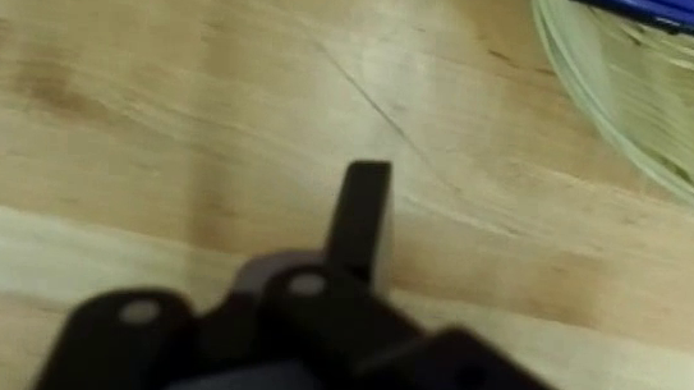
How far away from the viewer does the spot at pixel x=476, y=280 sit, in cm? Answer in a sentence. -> From the viewpoint of this photo, the spot at pixel x=476, y=280 is 32.1cm away.
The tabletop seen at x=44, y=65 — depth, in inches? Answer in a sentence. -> The tabletop seen at x=44, y=65 lies at roughly 10.9in from the camera.
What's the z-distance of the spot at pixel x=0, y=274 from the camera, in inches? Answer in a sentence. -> The spot at pixel x=0, y=274 lies at roughly 11.6in from the camera.
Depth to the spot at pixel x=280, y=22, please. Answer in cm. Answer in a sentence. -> The camera is separated from the spot at pixel x=280, y=22 by 28.1cm.
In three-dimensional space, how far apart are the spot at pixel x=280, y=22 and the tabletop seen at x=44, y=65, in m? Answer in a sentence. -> The straight-line distance between the spot at pixel x=280, y=22 and the tabletop seen at x=44, y=65 is 0.066m.
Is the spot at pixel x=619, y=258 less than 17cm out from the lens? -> Nope
